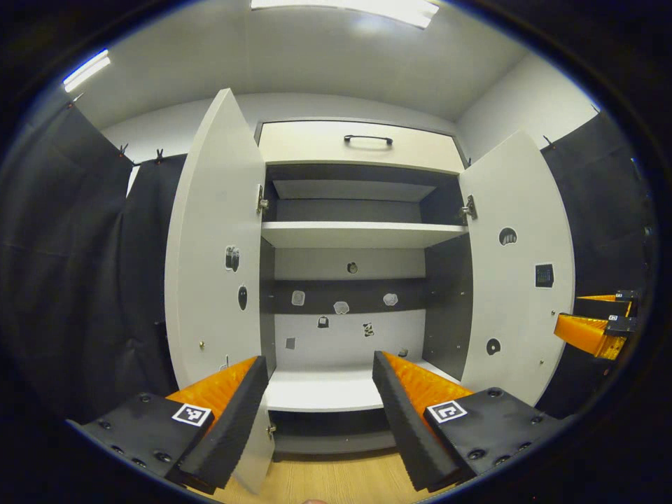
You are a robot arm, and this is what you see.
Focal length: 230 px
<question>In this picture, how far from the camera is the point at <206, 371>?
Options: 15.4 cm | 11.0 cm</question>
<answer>15.4 cm</answer>
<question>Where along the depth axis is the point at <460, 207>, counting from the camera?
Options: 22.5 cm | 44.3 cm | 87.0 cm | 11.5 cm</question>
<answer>44.3 cm</answer>
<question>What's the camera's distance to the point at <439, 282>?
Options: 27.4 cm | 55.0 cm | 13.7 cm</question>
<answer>55.0 cm</answer>
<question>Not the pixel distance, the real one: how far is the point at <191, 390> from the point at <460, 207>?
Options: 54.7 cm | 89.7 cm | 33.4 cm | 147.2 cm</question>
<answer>54.7 cm</answer>
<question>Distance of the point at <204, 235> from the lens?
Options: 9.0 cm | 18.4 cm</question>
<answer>18.4 cm</answer>
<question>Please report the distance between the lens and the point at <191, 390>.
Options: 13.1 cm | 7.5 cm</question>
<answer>7.5 cm</answer>
